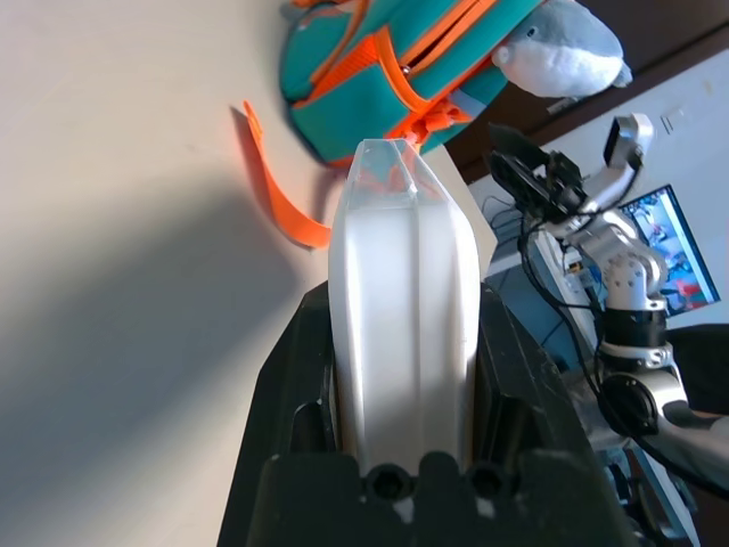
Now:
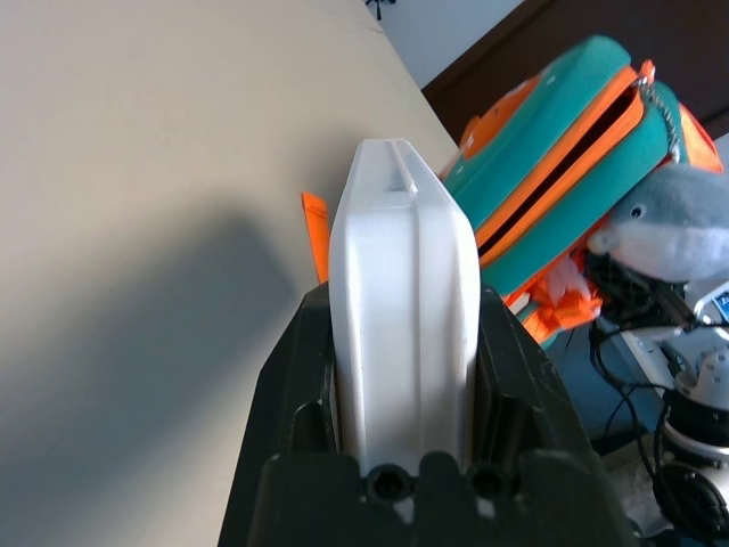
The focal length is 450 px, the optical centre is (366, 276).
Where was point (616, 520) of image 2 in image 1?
on the gripper
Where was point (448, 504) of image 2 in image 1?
on the gripper
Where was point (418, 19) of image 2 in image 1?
out of view
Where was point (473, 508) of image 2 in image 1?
on the gripper
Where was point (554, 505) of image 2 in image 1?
on the gripper
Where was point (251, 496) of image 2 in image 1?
on the gripper
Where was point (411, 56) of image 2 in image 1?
out of view
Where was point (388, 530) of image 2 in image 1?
on the gripper
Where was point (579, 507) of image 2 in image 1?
on the gripper
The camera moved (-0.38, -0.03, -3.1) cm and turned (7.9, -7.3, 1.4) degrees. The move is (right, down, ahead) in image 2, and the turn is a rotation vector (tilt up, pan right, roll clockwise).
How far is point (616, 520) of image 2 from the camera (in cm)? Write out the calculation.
Match in image 1: it moves with the camera, so can't triangulate
Estimated depth ≈ 5.6 cm
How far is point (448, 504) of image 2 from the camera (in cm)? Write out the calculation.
Match in image 1: it moves with the camera, so can't triangulate
Estimated depth ≈ 5.7 cm
